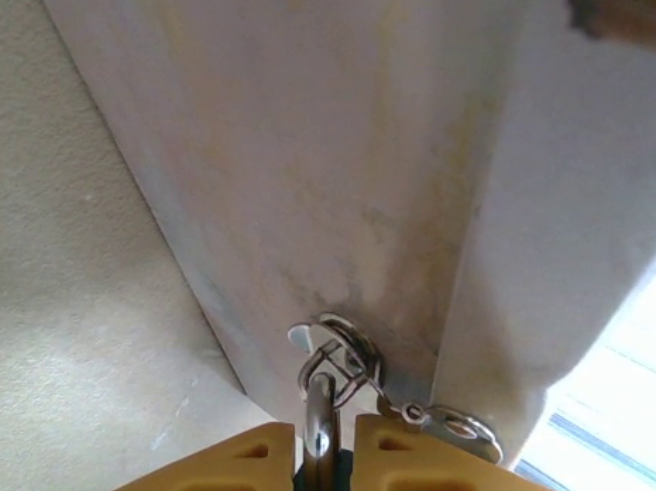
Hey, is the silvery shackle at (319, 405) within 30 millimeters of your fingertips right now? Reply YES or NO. YES
